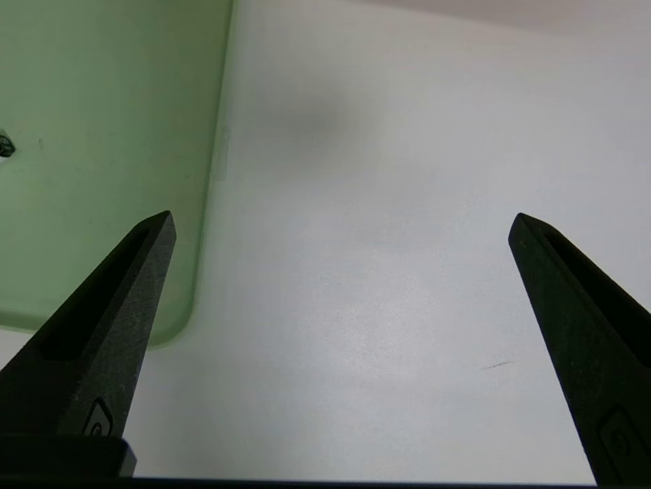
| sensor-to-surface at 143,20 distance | 253 mm |
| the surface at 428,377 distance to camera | 293 mm |
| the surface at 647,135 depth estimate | 284 mm |
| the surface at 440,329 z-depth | 290 mm |
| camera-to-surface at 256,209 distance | 273 mm |
